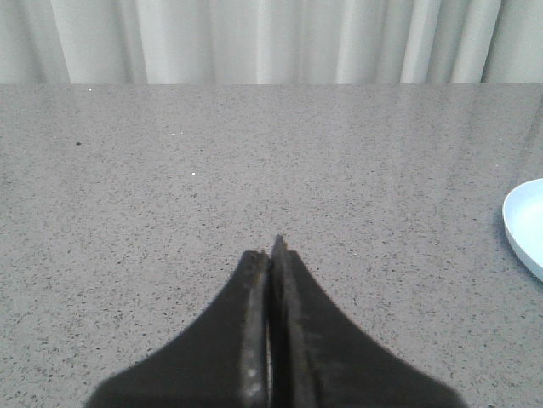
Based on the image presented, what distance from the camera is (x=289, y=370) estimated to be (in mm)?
79

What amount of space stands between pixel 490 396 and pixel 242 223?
0.226m

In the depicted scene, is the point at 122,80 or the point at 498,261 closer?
the point at 498,261

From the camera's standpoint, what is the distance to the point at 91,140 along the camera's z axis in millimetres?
516

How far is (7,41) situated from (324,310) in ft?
2.467

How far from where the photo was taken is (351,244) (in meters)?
0.362

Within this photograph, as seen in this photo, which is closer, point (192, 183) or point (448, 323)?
point (448, 323)

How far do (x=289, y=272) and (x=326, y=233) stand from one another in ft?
0.895

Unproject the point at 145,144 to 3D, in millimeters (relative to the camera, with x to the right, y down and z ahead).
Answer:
(-153, -73, 508)

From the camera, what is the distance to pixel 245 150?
19.58 inches

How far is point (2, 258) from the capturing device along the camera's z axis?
349mm

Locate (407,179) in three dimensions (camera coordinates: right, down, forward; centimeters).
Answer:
(14.5, -2.6, 44.6)

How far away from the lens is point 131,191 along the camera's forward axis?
428mm

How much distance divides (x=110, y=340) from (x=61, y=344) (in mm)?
31

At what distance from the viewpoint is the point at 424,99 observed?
62.4 centimetres

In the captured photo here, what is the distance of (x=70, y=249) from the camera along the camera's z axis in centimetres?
35.7

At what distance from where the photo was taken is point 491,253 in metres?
0.355

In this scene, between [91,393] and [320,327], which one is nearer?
[320,327]

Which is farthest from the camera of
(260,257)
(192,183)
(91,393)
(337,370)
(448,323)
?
(192,183)

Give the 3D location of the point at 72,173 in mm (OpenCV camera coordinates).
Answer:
(-215, -33, 454)

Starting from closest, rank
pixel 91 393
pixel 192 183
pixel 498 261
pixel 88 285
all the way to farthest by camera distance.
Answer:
pixel 91 393, pixel 88 285, pixel 498 261, pixel 192 183

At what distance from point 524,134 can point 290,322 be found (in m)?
0.562

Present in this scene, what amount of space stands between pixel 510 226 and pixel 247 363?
363 mm
